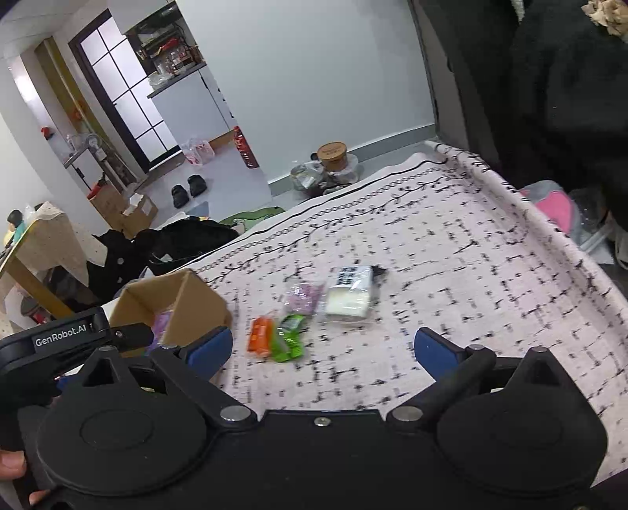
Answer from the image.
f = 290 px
### In a depth visualization where nearer surfaces are drawn brighter, which would appear brighter, the wooden-lidded jar or the orange packet at (x=261, y=335)?
The orange packet.

### If this scene were split into depth-ordered layers for compositing, would the layer for the white packet at (x=351, y=296) sit below the layer for the wooden-lidded jar?
No.

### In a coordinate system for this image where y increases upward, would the pink packet at (x=304, y=297) get a higher y value than the wooden-lidded jar?
No.

